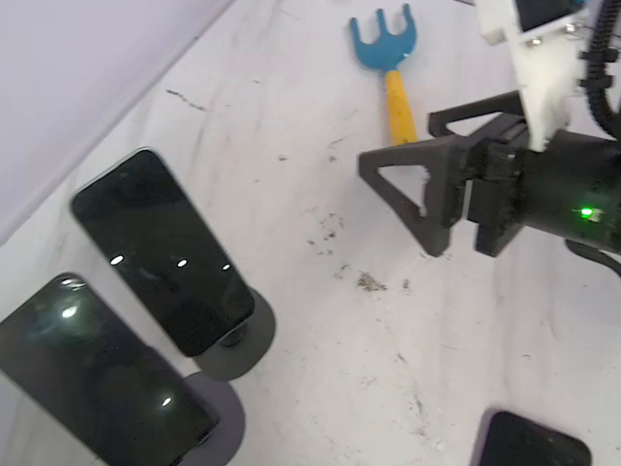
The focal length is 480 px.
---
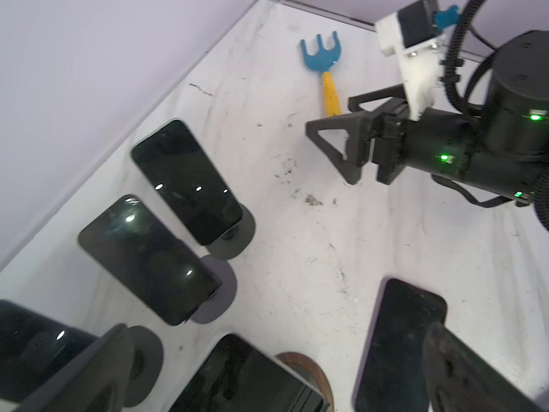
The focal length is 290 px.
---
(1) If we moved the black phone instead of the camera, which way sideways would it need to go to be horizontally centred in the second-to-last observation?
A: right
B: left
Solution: A
